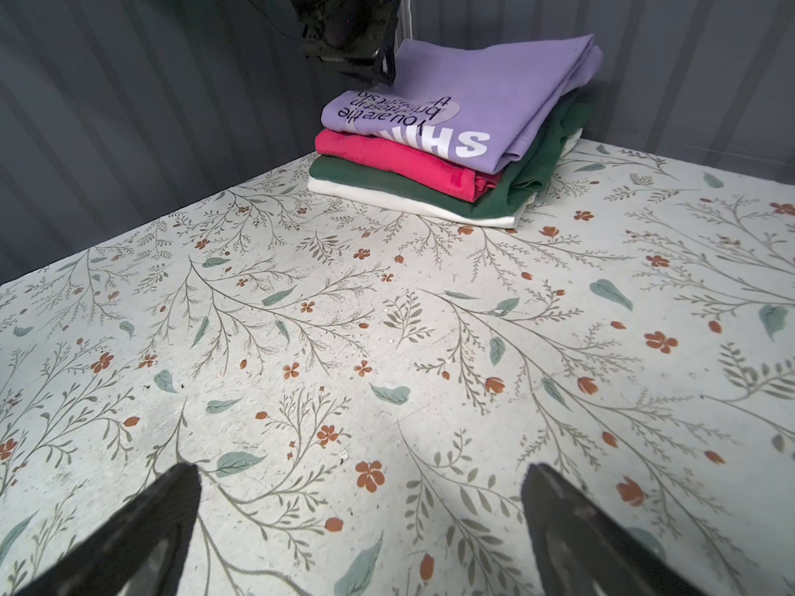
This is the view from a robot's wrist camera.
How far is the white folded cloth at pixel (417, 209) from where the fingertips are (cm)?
~30.6 cm
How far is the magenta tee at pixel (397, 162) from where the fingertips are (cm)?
~30.3 cm
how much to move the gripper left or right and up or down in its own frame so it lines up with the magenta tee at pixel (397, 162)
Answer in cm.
right by 4.1 cm, up by 4.3 cm
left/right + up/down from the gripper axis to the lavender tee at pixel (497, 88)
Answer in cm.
right by 14.2 cm, up by 10.6 cm
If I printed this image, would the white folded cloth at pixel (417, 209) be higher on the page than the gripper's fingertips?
yes
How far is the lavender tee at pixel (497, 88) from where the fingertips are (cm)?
~36.9 cm
